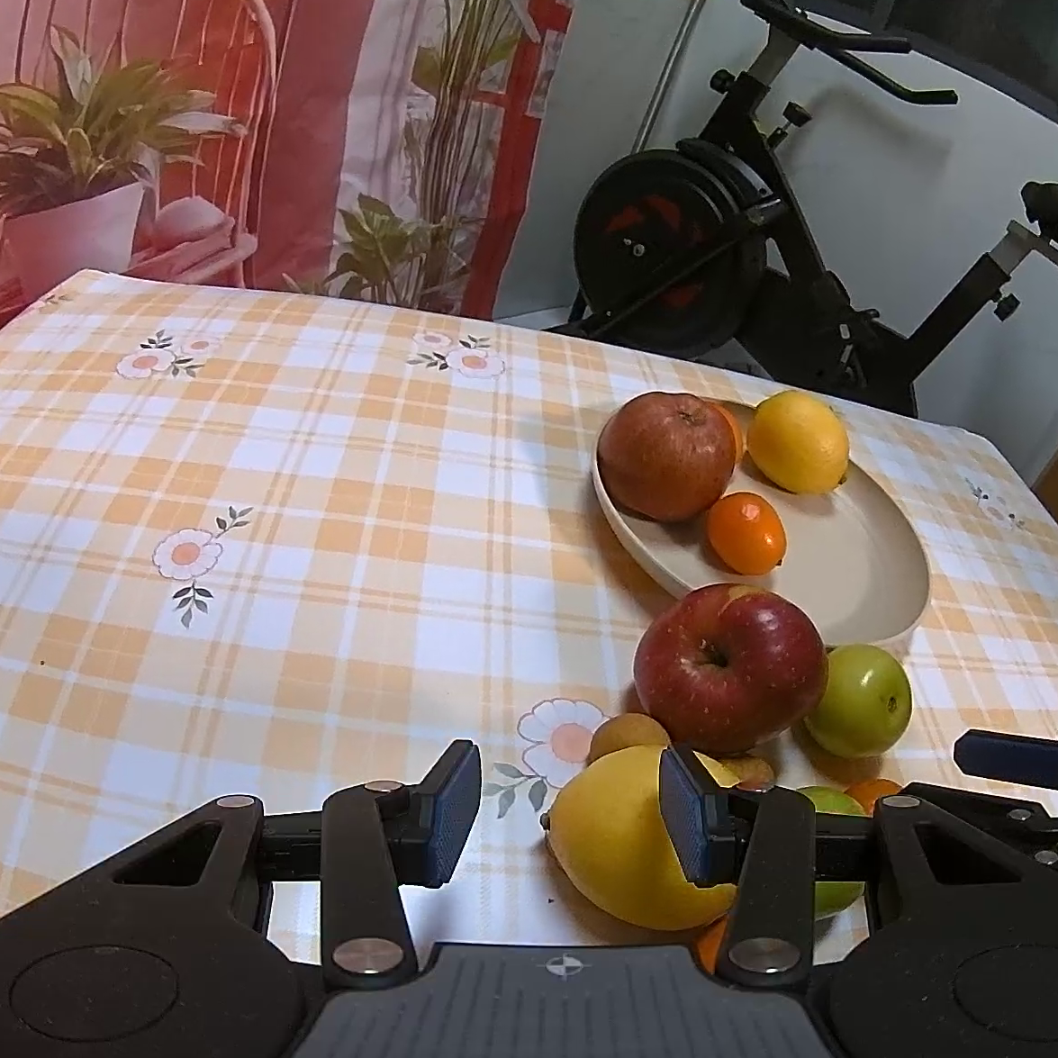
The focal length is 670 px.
In a camera frame with z pointing forward, is the z-offset from the lemon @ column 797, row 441 to the shiny red apple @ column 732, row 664 negative or positive?
Answer:
Negative
If an ultrasonic sensor beside the lens pinged both, which echo would return first: the shiny red apple or the lemon?
Answer:
The shiny red apple
